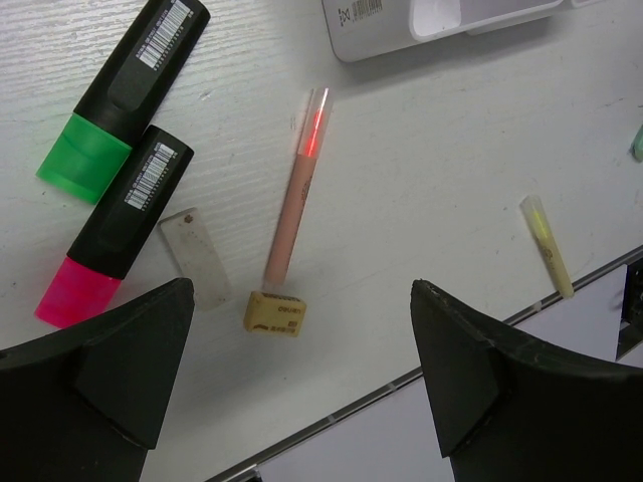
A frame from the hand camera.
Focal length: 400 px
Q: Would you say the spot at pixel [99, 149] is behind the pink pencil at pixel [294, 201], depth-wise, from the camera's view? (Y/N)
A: N.
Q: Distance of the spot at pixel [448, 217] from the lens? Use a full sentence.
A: By my estimate, the spot at pixel [448, 217] is 11.2 inches from the camera.
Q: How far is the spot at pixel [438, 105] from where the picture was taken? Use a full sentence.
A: Relative to the camera, the spot at pixel [438, 105] sits at a depth of 10.1 inches.
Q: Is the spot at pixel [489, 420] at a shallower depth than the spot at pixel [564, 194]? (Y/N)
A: Y.
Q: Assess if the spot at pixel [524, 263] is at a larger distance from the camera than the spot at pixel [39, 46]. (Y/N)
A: Y.
